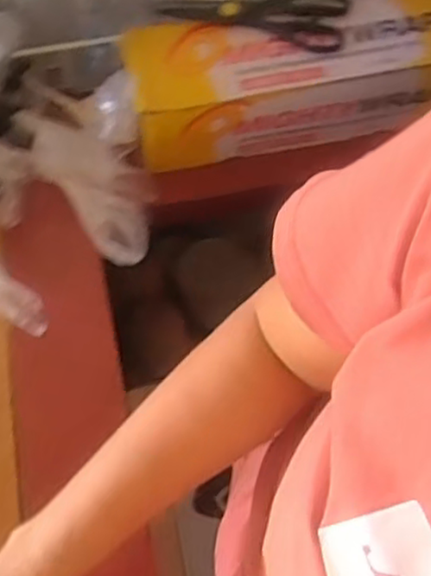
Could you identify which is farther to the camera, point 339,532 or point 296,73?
point 296,73

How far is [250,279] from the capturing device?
128.0 cm

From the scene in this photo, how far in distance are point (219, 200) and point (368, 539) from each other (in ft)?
1.608

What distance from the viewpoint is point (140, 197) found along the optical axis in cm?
67.0

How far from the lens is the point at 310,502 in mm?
282

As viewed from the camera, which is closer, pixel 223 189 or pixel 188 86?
pixel 188 86

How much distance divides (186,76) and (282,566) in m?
0.466

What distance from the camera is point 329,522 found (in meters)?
0.273

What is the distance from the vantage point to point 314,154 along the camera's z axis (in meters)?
0.739

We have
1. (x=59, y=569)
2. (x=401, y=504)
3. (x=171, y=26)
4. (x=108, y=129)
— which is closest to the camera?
(x=401, y=504)

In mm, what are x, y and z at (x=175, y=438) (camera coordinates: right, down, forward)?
(-24, 87, 409)

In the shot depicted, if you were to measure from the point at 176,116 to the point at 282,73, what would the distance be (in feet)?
0.367

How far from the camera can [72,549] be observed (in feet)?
1.294

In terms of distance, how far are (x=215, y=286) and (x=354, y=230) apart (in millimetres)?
970

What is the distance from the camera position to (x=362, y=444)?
268mm

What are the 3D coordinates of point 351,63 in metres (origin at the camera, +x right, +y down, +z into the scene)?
(0.133, -0.219, 0.648)

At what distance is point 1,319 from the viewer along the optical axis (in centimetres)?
62.4

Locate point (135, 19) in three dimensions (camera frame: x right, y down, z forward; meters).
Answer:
(-0.082, -0.273, 0.662)

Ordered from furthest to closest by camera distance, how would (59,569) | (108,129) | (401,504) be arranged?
(108,129), (59,569), (401,504)

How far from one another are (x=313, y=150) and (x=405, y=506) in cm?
53.6

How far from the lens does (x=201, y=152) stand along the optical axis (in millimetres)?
694

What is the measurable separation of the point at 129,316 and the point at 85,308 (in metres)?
0.518

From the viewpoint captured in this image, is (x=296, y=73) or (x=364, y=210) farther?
(x=296, y=73)
